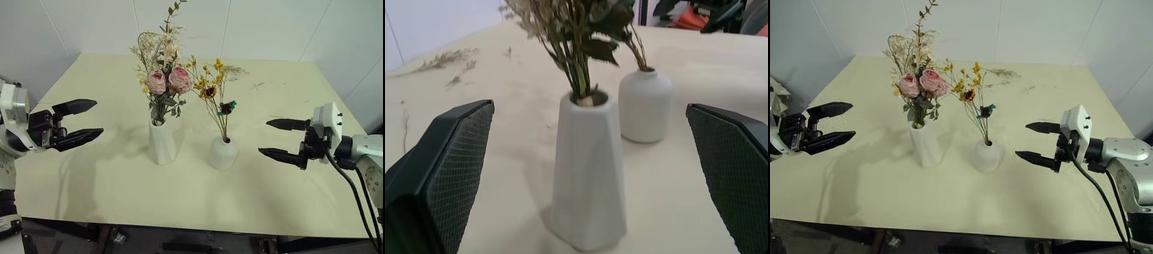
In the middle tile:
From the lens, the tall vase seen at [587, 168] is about 20.5 centimetres away.
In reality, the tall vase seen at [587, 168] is 5.1 centimetres wide.
